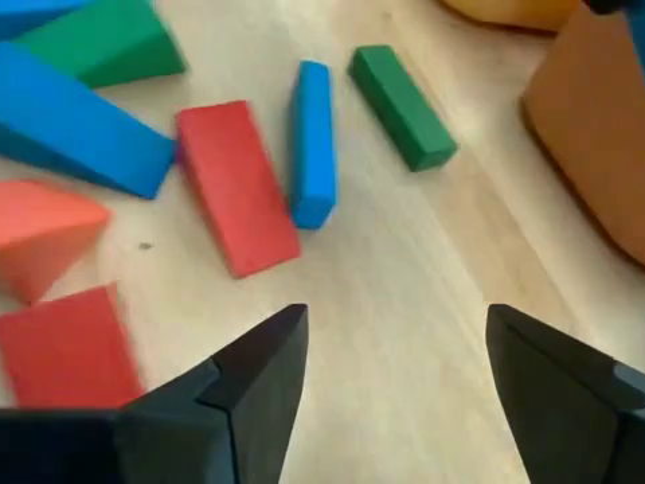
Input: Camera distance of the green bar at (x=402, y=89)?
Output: About 0.226 m.
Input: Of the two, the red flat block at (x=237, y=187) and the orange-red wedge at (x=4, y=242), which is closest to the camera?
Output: The orange-red wedge.
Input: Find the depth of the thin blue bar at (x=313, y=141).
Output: About 0.177 m.
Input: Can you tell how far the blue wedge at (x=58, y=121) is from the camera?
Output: About 0.156 m.
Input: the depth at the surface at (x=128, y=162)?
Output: About 0.168 m.
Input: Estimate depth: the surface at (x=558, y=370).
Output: About 0.070 m.
